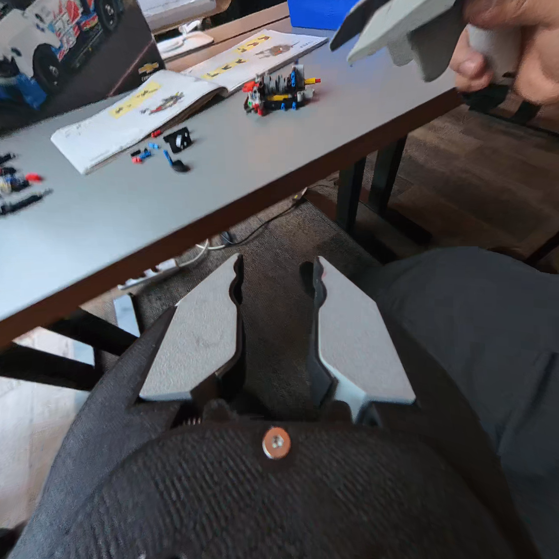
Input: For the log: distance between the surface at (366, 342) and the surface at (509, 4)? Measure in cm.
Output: 23.4
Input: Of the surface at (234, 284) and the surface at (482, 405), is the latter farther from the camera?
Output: Yes.
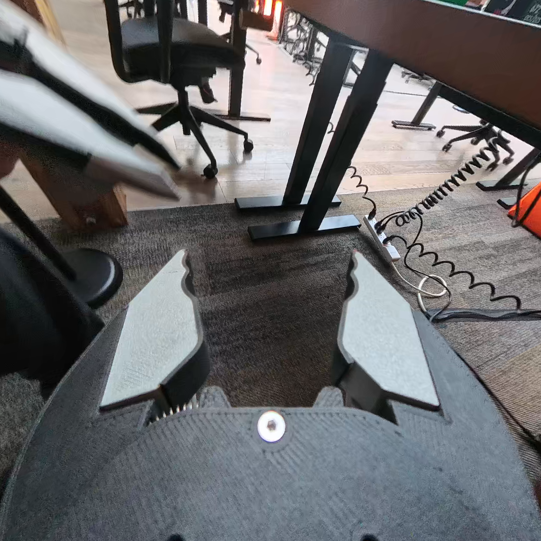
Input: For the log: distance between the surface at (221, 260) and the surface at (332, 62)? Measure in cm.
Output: 72.8
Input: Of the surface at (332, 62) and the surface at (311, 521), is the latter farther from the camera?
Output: No.
